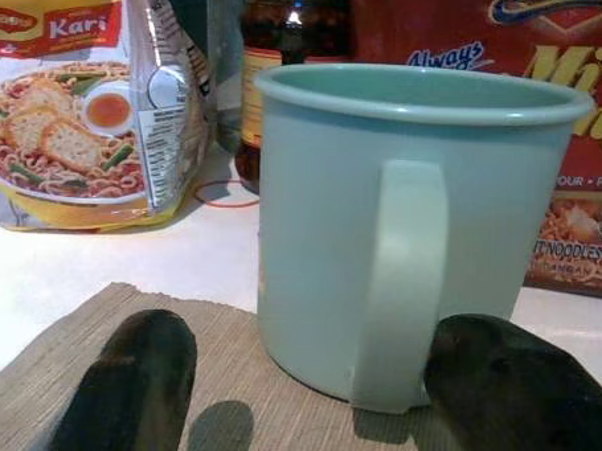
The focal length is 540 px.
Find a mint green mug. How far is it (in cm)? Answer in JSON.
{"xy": [416, 224], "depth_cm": 9.6}
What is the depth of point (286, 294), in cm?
13.6
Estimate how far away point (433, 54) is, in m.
0.184
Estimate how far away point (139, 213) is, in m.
0.240
